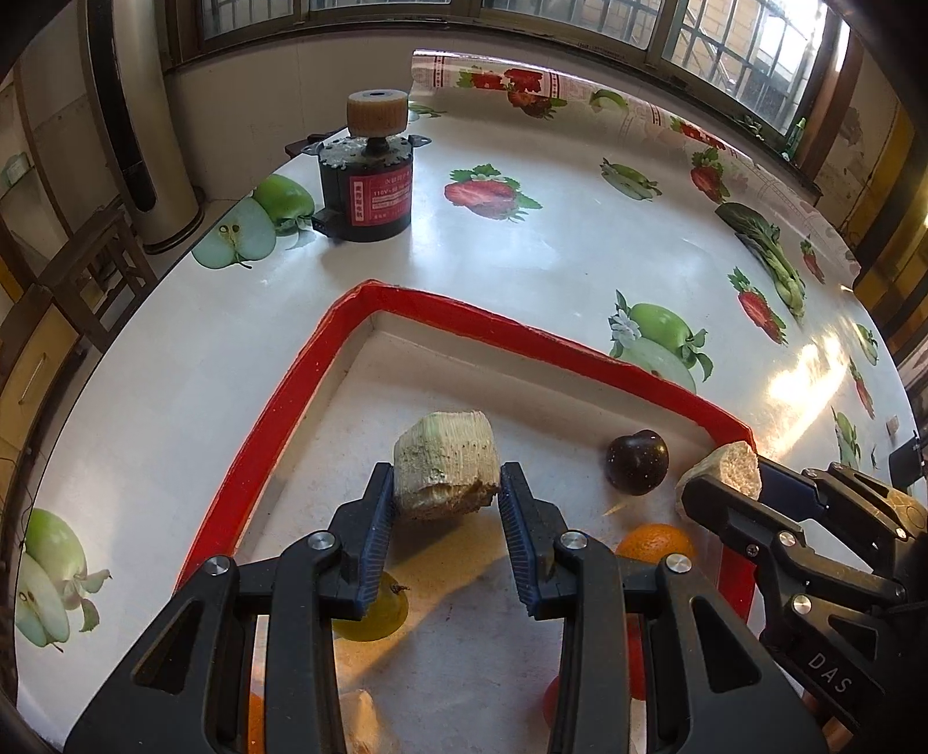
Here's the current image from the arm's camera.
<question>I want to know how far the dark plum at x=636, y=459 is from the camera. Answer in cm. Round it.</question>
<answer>12</answer>
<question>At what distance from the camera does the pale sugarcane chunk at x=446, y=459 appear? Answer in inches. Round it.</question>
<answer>4</answer>
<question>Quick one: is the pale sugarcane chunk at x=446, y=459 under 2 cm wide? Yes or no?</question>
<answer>no</answer>
